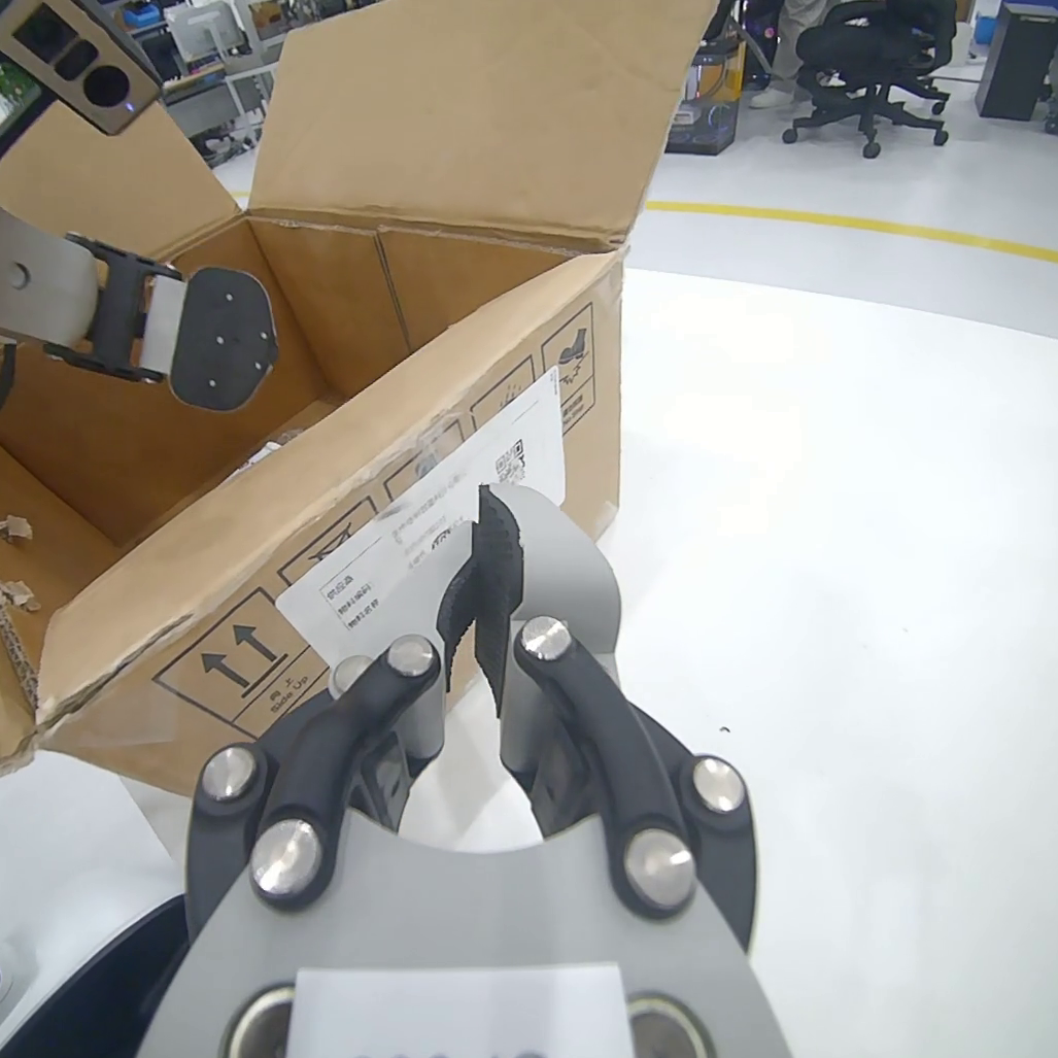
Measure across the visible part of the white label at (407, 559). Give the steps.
Actual size ≈ 12.6 cm
Edges: (308, 644), (562, 430)
Size in pixels = sqrt((562 - 308)^2 + (644 - 430)^2) = 332 px
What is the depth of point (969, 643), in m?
0.219
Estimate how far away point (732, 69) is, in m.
2.037
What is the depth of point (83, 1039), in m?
0.432
